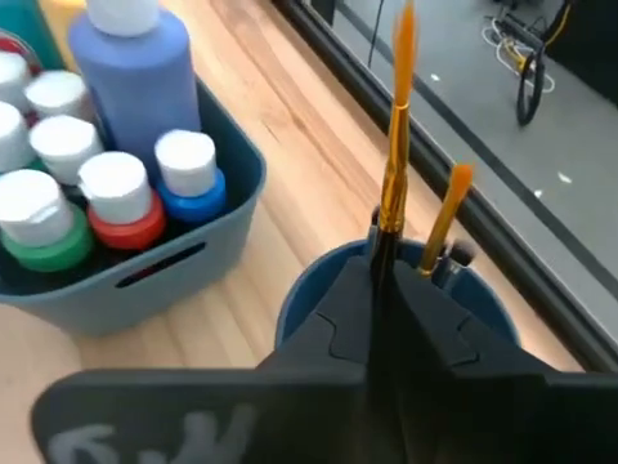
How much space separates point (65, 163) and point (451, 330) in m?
0.194

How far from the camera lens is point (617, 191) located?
1.572m

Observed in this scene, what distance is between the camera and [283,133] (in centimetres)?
36.3

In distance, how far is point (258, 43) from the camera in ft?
1.416

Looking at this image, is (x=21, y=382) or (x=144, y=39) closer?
(x=144, y=39)

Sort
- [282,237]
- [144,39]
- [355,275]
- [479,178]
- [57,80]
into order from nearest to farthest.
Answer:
[355,275]
[144,39]
[57,80]
[282,237]
[479,178]

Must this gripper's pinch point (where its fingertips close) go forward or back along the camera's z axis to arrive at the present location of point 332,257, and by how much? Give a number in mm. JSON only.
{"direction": "forward", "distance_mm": 49}

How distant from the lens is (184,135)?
0.683 feet

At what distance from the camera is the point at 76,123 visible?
0.207 meters

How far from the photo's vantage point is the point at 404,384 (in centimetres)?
8.0

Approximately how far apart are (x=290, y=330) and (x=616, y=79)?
237.3 centimetres

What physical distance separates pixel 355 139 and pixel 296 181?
0.074 meters

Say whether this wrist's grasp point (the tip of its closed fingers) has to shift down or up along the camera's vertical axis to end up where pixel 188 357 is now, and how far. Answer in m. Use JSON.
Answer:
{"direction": "down", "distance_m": 0.055}

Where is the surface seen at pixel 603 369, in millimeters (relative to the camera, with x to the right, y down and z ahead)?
(193, 90, 255)

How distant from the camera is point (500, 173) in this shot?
1.568 meters

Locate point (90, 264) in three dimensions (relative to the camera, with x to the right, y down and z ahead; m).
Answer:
(-0.107, 0.016, 0.214)

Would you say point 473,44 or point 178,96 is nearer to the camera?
point 178,96

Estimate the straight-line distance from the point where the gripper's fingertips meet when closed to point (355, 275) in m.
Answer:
0.019

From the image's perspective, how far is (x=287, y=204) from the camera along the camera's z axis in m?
0.320

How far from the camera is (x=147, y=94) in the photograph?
7.64 inches

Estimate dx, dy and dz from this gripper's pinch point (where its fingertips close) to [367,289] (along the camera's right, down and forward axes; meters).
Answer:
(-0.008, -0.007, -0.022)

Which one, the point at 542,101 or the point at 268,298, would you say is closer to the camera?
the point at 268,298

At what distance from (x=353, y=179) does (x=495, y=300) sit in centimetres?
20.6

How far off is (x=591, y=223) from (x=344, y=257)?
1673mm

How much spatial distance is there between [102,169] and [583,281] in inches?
60.36

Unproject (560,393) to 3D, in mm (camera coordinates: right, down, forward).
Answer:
(20, 13, 32)

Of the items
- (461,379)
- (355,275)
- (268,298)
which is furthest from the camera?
(268,298)
